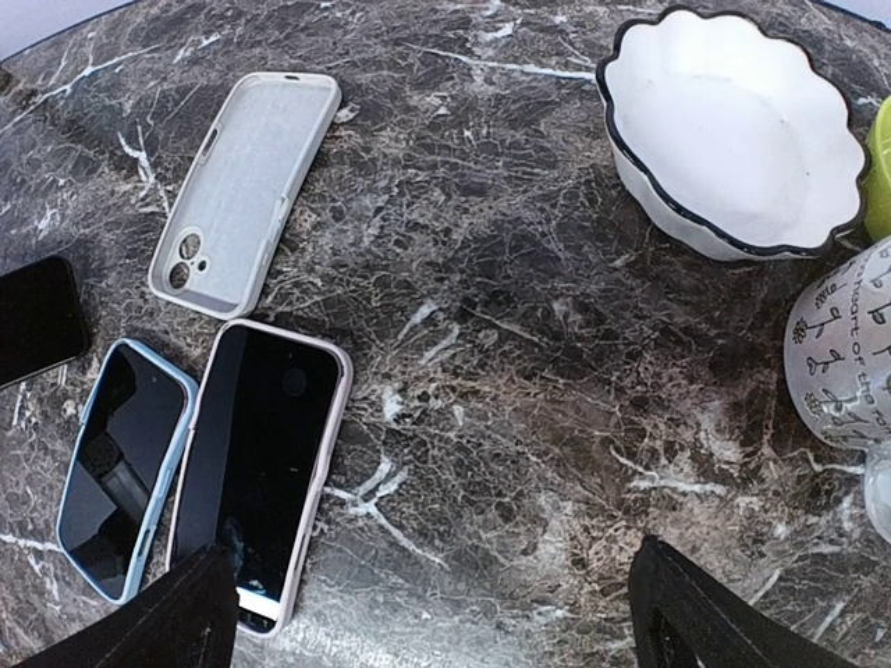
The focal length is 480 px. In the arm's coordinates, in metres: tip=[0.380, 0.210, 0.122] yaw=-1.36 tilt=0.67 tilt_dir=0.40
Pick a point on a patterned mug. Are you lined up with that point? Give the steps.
Patterned mug: pixel (837, 355)
Spot straight below the gripper: (472, 505)
Gap right in the image: about 0.148 m
Gap up in the image: about 0.051 m
Image right, in the arm's axes = (cos(yaw), sin(yaw)) = (cos(-1.36), sin(-1.36)) = (0.209, -0.978)
Image up, in the arm's axes = (-sin(yaw), cos(yaw)) = (0.978, 0.209)
Move = gap right * image right + gap up * image up = 0.148 * (0.209, -0.978) + 0.051 * (0.978, 0.209) = (0.081, -0.134) m
New position = tip + move = (0.380, 0.210) + (0.081, -0.134) = (0.461, 0.076) m
Distance to move = sqrt(0.081^2 + (-0.134)^2) = 0.157 m
Lined up (within 0.02 m)? 0.157 >= 0.02, so no
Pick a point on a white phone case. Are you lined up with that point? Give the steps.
White phone case: pixel (252, 163)
Spot straight below the gripper: (472, 505)
Gap right in the image: about -0.119 m
Gap up in the image: about 0.180 m
Image right, in the arm's axes = (cos(yaw), sin(yaw)) = (cos(-1.36), sin(-1.36)) = (0.209, -0.978)
Image up, in the arm's axes = (-sin(yaw), cos(yaw)) = (0.978, 0.209)
Move = gap right * image right + gap up * image up = -0.119 * (0.209, -0.978) + 0.180 * (0.978, 0.209) = (0.151, 0.154) m
New position = tip + move = (0.380, 0.210) + (0.151, 0.154) = (0.531, 0.364) m
Distance to move = sqrt(0.151^2 + 0.154^2) = 0.216 m
Lined up (within 0.02 m)? 0.216 >= 0.02, so no
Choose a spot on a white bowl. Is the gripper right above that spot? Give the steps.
White bowl: pixel (738, 152)
Spot straight below the gripper: (472, 505)
Gap right in the image: about 0.144 m
Gap up in the image: about 0.161 m
Image right, in the arm's axes = (cos(yaw), sin(yaw)) = (cos(-1.36), sin(-1.36)) = (0.209, -0.978)
Image up, in the arm's axes = (-sin(yaw), cos(yaw)) = (0.978, 0.209)
Move = gap right * image right + gap up * image up = 0.144 * (0.209, -0.978) + 0.161 * (0.978, 0.209) = (0.188, -0.107) m
New position = tip + move = (0.380, 0.210) + (0.188, -0.107) = (0.568, 0.103) m
Distance to move = sqrt(0.188^2 + (-0.107)^2) = 0.216 m
Lined up (within 0.02 m)? 0.216 >= 0.02, so no
